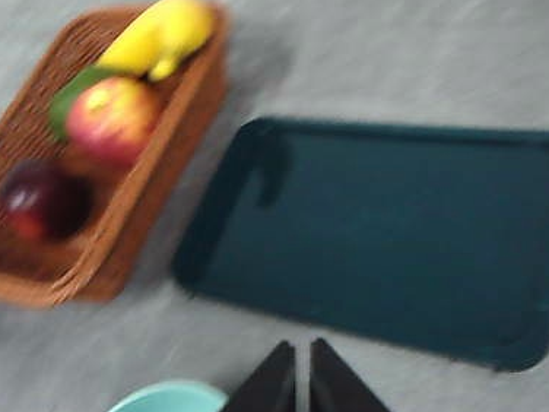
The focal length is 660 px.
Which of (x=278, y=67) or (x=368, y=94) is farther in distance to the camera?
(x=278, y=67)

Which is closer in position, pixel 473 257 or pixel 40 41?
pixel 473 257

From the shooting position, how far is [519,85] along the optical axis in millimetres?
458

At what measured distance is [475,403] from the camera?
0.352 meters

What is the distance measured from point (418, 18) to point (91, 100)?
27.1cm

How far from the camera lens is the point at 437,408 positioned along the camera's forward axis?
0.359m

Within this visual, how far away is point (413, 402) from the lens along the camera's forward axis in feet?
1.201

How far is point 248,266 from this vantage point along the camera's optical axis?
1.523ft

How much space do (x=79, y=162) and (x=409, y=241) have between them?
32.3 cm

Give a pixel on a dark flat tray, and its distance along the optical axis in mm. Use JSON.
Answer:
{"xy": [390, 235], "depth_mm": 429}

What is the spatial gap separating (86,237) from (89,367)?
11.2 cm

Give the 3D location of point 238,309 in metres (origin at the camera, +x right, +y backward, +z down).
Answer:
(-0.024, -0.451, 0.071)

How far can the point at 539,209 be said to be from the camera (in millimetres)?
395

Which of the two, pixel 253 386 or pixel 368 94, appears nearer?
pixel 253 386

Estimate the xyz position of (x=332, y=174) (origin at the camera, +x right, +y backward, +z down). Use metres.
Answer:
(0.042, -0.479, -0.023)

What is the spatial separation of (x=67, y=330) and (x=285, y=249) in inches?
7.13

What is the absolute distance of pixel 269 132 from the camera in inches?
20.92

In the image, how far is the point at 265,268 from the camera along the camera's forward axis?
45.8 cm
